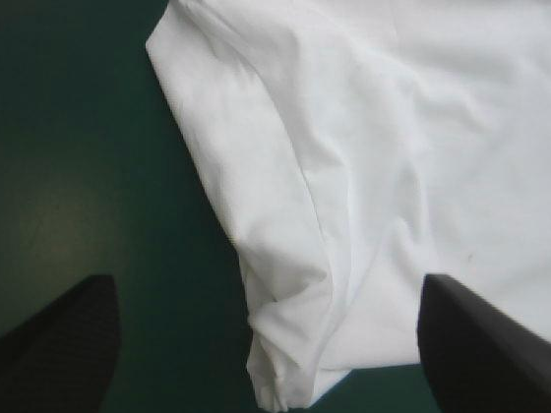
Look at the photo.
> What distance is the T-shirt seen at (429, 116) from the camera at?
The T-shirt seen at (429, 116) has a depth from the camera of 27.4 centimeters.
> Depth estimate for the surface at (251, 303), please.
The range from the camera to the surface at (251, 303) is 26.9 centimeters.
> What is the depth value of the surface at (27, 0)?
The surface at (27, 0) is at a depth of 26.5 centimeters.
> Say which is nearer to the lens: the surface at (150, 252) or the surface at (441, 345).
Between the surface at (150, 252) and the surface at (441, 345), the one more in the foreground is the surface at (441, 345).
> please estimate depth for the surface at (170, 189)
The camera depth at the surface at (170, 189) is 27.4 centimeters.
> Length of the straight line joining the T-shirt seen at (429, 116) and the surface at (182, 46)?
A string stretched from the T-shirt seen at (429, 116) to the surface at (182, 46) would measure 14.3 centimeters.
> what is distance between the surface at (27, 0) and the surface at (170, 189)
Going straight from the surface at (27, 0) to the surface at (170, 189) covers 13.1 centimeters.
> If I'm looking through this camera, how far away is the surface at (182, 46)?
Seen from the camera, the surface at (182, 46) lies at a depth of 26.5 centimeters.
